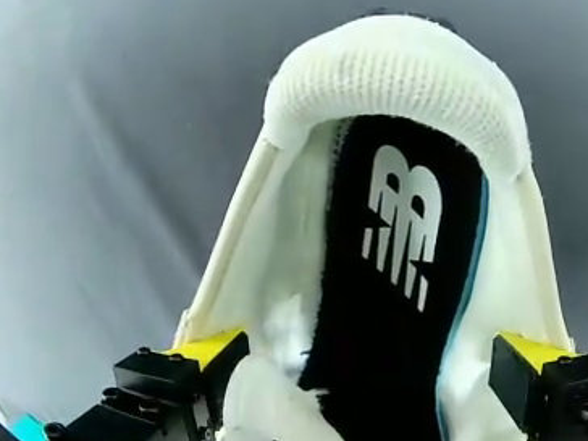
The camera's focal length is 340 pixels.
Judging by eye, the padded heel collar at (394, 96) is 0.081 m from the camera.
Measured from the camera, point (533, 302) is 0.082 m away.
Of point (217, 7) and point (91, 151), the one sitting further away is point (91, 151).
